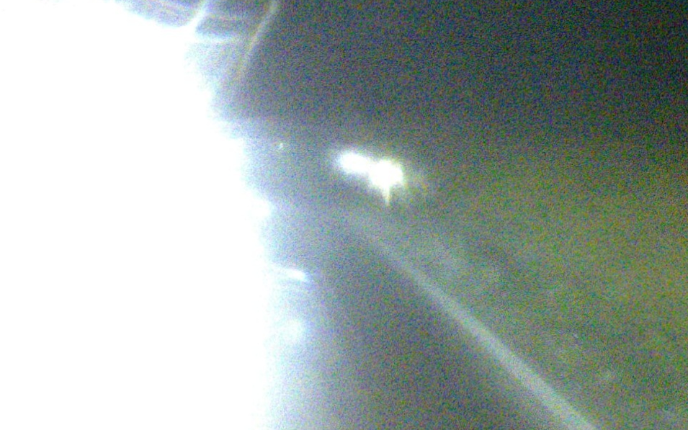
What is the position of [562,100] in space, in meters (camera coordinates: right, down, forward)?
(3.63, -1.88, 41.01)

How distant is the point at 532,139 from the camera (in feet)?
137

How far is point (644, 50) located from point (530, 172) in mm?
2649

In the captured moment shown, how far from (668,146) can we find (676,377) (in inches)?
601

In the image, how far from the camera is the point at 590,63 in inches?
1880

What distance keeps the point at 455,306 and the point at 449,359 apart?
390 centimetres

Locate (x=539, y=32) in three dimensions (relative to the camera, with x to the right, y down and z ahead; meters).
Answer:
(4.38, -4.07, 55.40)

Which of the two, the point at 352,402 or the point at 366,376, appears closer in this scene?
the point at 352,402

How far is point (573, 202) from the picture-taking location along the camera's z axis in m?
31.9

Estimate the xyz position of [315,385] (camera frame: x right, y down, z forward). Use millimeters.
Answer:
(-158, 961, 14030)

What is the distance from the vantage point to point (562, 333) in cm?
1753

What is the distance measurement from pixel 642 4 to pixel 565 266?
1794 cm

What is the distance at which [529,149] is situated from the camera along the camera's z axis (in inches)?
1624

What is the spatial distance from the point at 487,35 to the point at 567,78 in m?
26.1

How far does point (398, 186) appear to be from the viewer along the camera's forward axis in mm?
38800

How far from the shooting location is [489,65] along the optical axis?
214 ft

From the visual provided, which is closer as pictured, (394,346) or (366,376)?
(366,376)

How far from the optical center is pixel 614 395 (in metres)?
13.8

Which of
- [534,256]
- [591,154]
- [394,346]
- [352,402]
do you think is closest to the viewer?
[352,402]

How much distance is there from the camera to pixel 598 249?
2526 centimetres

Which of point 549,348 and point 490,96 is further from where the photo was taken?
point 490,96

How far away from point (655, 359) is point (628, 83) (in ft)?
73.2

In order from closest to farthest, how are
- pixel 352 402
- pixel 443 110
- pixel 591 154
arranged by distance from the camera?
pixel 352 402 → pixel 591 154 → pixel 443 110
